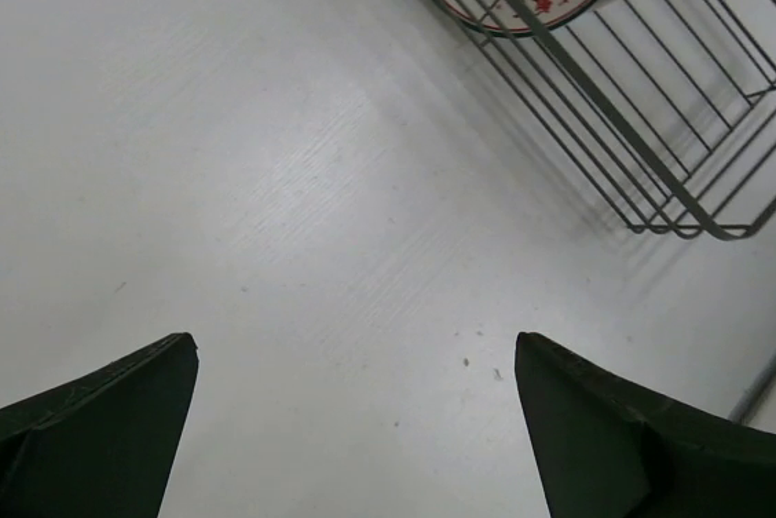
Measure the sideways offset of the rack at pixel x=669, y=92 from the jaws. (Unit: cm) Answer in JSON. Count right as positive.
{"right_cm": 26.2}
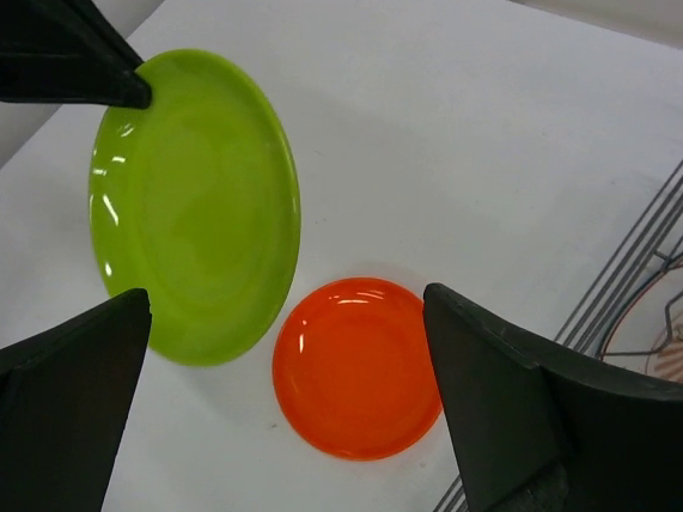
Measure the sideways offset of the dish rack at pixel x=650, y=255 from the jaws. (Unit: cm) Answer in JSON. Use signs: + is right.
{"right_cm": 28.8}
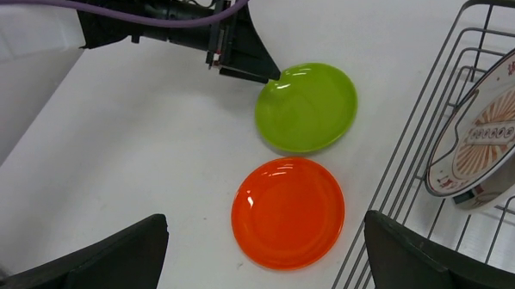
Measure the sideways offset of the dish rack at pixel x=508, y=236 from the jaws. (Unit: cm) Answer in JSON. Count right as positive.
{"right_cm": 26.1}
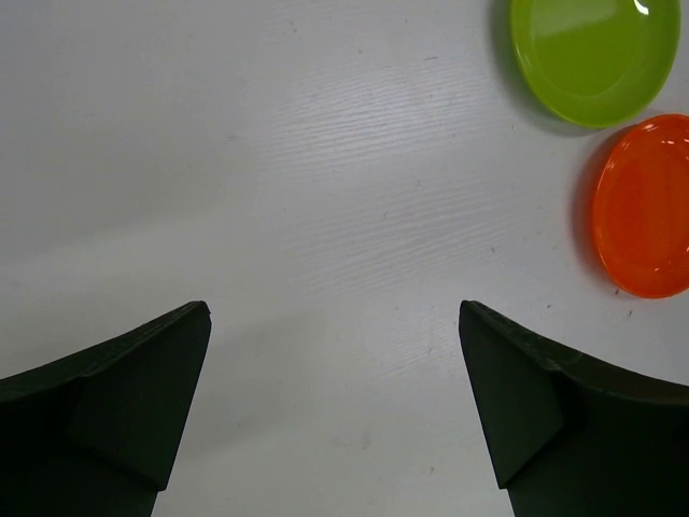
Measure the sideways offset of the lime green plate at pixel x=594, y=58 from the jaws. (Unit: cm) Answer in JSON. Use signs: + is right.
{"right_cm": 19.7}
